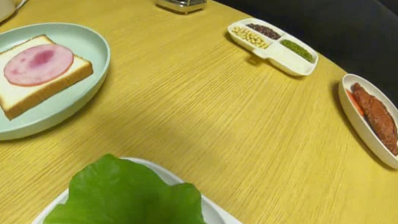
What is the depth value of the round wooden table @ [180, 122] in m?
Roughly 0.246m
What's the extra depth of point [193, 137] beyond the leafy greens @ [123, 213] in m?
Roughly 0.094m
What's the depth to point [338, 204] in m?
Roughly 0.226m
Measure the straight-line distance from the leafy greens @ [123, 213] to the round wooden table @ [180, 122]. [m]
Roughly 0.125m
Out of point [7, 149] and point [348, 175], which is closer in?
Point [7, 149]
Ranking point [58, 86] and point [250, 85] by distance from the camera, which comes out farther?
Point [250, 85]
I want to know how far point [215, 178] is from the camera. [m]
Roughly 0.210m
